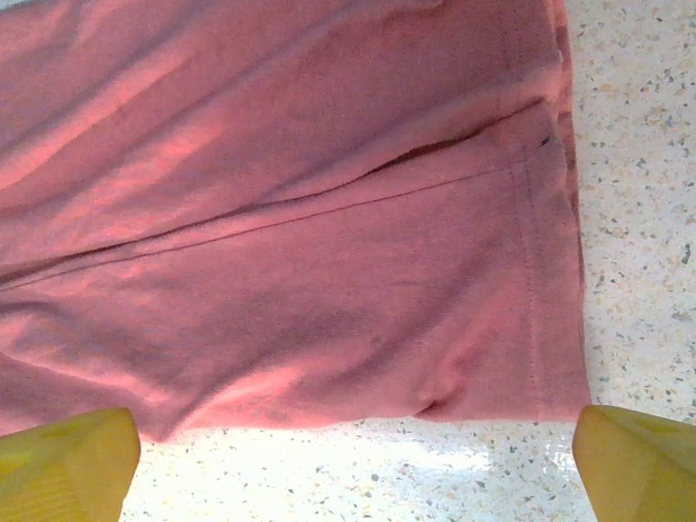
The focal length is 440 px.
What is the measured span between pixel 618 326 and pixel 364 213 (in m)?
0.119

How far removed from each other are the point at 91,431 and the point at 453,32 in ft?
0.628

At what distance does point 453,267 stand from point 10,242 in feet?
0.822

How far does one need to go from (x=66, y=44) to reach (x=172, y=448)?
0.227m

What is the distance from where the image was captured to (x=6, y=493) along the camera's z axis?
62 millimetres

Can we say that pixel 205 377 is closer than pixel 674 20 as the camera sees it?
No

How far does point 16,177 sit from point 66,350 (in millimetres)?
103

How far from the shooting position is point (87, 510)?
0.078 m

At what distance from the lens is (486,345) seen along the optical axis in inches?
7.69

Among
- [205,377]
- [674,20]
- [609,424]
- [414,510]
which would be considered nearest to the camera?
[609,424]

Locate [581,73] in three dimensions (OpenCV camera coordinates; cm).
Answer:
(9.5, -7.6, 17.7)

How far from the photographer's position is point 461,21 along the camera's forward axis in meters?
0.186

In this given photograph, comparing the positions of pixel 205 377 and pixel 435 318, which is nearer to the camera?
pixel 435 318

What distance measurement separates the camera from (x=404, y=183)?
19.8 centimetres

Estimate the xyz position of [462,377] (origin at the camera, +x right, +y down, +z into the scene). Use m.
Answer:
(0.052, 0.053, 0.199)

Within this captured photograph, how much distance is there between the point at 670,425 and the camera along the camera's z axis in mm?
79

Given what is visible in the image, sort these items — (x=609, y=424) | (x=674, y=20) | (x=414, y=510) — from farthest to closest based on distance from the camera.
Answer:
(x=414, y=510) > (x=674, y=20) > (x=609, y=424)

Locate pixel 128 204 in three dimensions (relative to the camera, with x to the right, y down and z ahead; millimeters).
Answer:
(-117, -30, 234)

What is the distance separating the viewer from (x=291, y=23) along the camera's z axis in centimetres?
20.4

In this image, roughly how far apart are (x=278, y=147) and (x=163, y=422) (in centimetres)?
16.0

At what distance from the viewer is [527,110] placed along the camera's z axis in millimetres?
183

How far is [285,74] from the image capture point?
8.16 inches

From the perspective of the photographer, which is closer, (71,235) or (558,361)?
(558,361)
